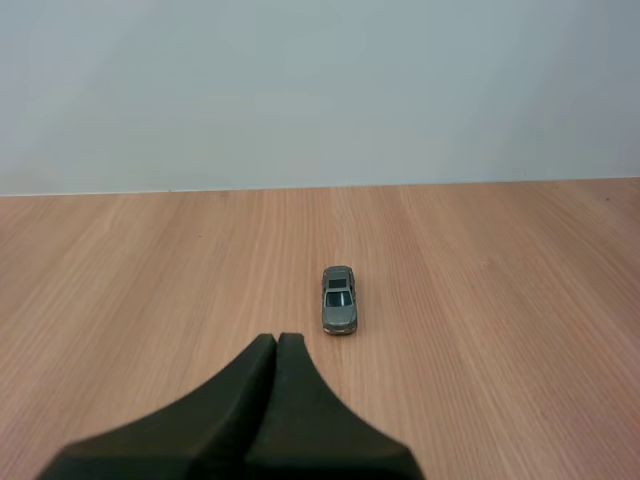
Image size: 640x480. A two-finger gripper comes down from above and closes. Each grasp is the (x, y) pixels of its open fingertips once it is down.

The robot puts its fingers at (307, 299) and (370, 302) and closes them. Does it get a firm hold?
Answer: Yes

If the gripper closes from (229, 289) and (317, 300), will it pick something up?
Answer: No

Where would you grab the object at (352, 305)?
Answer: [[309, 305], [368, 304]]

